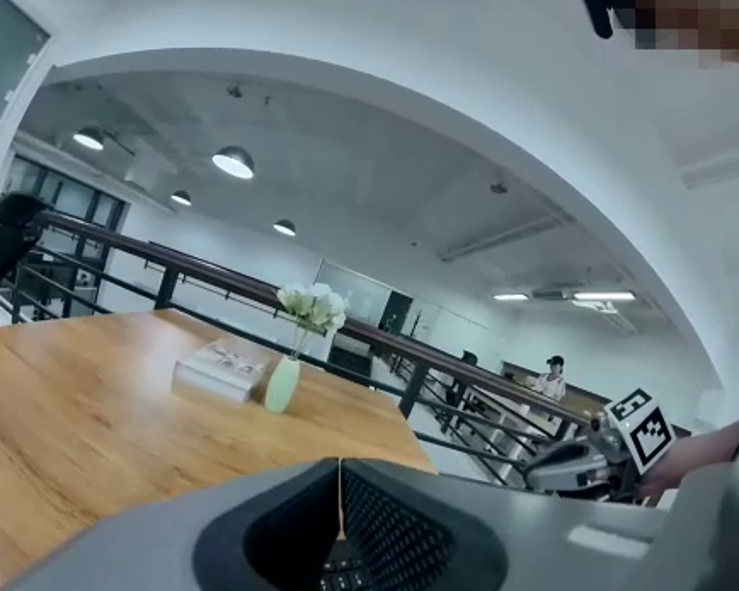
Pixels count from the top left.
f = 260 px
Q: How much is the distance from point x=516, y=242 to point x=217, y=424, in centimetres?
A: ~521.7 centimetres.
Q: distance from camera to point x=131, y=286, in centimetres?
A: ~98.2 centimetres.
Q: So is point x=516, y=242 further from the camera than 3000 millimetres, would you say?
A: Yes.
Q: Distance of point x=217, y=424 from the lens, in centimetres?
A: ~36.4 centimetres.
